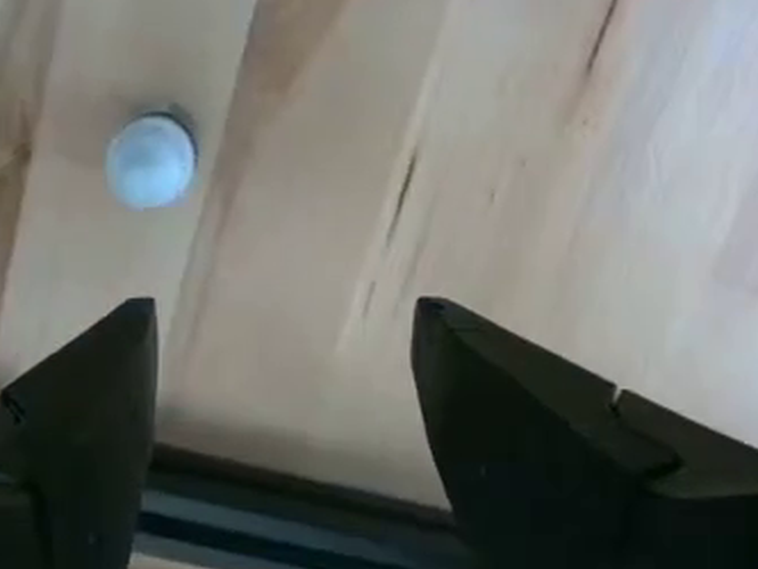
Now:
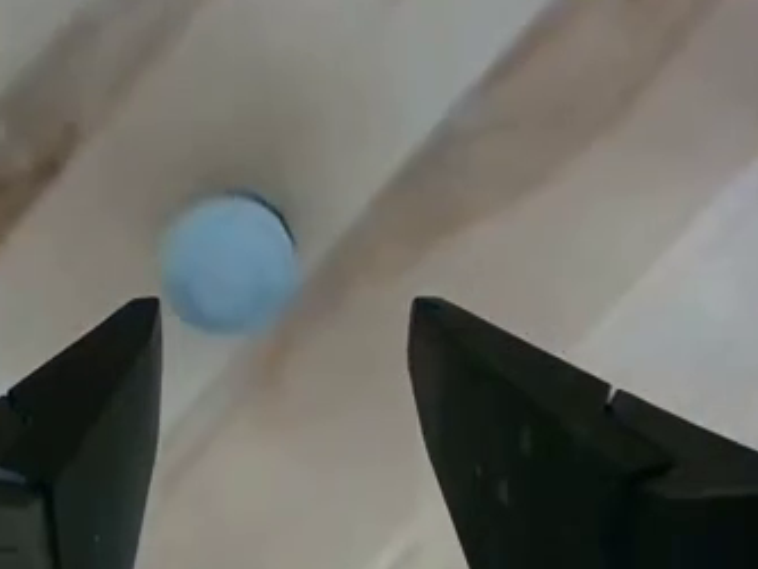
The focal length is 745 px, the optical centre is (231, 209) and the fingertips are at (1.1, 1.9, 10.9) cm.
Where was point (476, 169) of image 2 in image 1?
[294, 21]
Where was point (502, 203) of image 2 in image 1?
[323, 34]
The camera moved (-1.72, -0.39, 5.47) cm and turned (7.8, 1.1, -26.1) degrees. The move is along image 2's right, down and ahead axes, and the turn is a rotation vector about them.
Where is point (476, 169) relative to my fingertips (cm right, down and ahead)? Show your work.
In image 1: (294, 21)
Lens distortion: small
Without the rotation = (294, 21) rotated by (-7.8, -1.1, 26.1) degrees = (331, 165)
Shift in x = 331 − 476 = -145 px
Pixels from centre = 331 − 231 = 100 px
Depth = (focal length × move right − pixels from centre × move ahead) ÷ shift = (745 × (-1.72) − 100 × 5.47) ÷ (-145) = (-1281.4 − 547) ÷ (-145) = -1828.4 ÷ (-145) = 12.6 cm
Right of the camera = (x − centre x) × depth ÷ focal length = (476 − 231) × 12.6 ÷ 745 = 4.1 cm
Down from the camera = (y − centre y) × depth ÷ focal length = (169 − 209) × 12.6 ÷ 745 = -0.7 cm
From the fingertips = (right, down, depth) − fingertips = (4.1, -0.7, 12.6) − (1.1, 1.9, 10.9) = (3.0, -2.6, 1.7) cm
Between the fingers? no
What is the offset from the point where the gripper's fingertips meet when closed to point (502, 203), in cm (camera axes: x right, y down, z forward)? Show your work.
In image 1: (323, 34)
Lens distortion: small
Without the rotation = (323, 34) rotated by (-7.8, -1.1, 26.1) degrees = (351, 189)
Shift in x = 351 − 502 = -151 px
Pixels from centre = 351 − 231 = 120 px
Depth = (focal length × move right − pixels from centre × move ahead) ÷ shift = (745 × (-1.72) − 120 × 5.47) ÷ (-151) = (-1281.4 − 656.4) ÷ (-151) = -1937.8 ÷ (-151) = 12.8 cm
Right of the camera = (x − centre x) × depth ÷ focal length = (502 − 231) × 12.8 ÷ 745 = 4.7 cm
Down from the camera = (y − centre y) × depth ÷ focal length = (203 − 209) × 12.8 ÷ 745 = -0.1 cm
From the fingertips = (right, down, depth) − fingertips = (4.7, -0.1, 12.8) − (1.1, 1.9, 10.9) = (3.6, -2.0, 1.9) cm
Between the fingers? no
